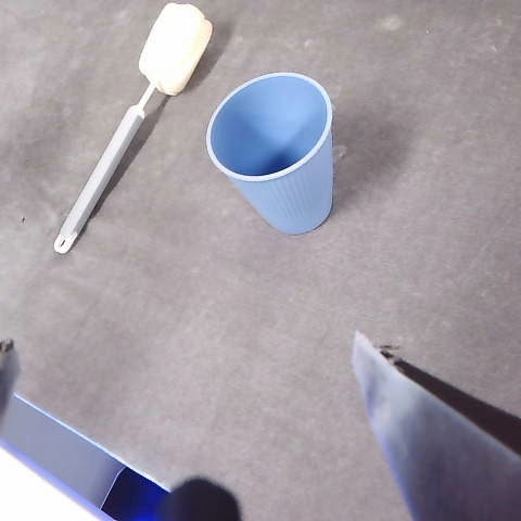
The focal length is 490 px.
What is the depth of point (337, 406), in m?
0.336
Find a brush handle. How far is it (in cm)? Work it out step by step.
Position in the image: (130, 124)
Opposite edges: (57, 252), (140, 106)
Size in pixels = sqrt((140 - 57)^2 + (252 - 106)^2) = 168 px
True size: about 16.7 cm
Depth = focal length * true size / size in pixels = 490 * 16.7 / 168 = 48.7 cm
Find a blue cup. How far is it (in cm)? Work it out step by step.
Position in the image: (270, 129)
Opposite edges: (268, 74), (271, 225)
Size in pixels = sqrt((271 - 268)^2 + (225 - 74)^2) = 151 px
True size: about 11.2 cm
Depth = focal length * true size / size in pixels = 490 * 11.2 / 151 = 36.3 cm
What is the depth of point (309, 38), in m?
0.473
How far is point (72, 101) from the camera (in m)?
0.566
